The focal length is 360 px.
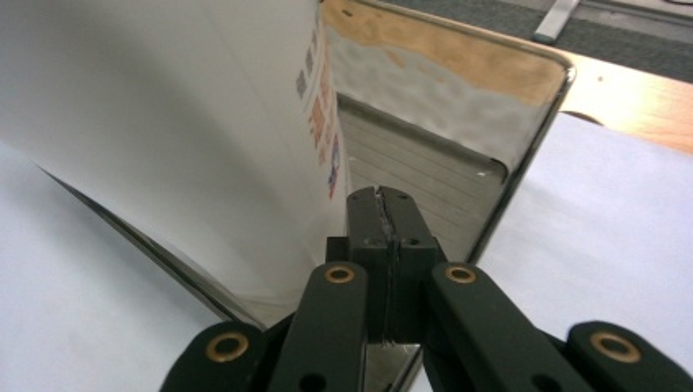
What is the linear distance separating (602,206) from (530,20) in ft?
4.17

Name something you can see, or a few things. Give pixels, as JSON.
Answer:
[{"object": "white bottle", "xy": [188, 123]}, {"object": "caddy", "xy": [523, 154]}]

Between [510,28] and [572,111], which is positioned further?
[510,28]

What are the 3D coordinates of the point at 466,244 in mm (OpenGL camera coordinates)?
(63, -25, -185)

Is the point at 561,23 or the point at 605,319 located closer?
the point at 605,319

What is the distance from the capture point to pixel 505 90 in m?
0.17

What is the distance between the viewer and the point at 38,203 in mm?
230

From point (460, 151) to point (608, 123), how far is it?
114 mm

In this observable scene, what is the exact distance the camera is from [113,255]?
0.20 meters

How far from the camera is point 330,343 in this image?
2.13 inches

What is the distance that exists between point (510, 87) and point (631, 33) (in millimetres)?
1338

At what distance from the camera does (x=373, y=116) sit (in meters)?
0.23

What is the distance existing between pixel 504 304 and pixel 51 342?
22.4cm

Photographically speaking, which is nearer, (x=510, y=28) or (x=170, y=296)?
(x=170, y=296)

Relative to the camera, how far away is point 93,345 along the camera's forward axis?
180mm

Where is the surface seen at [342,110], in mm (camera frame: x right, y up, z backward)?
(-2, 58, -240)

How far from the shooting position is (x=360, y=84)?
229 mm

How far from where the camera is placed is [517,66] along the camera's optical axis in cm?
15.8
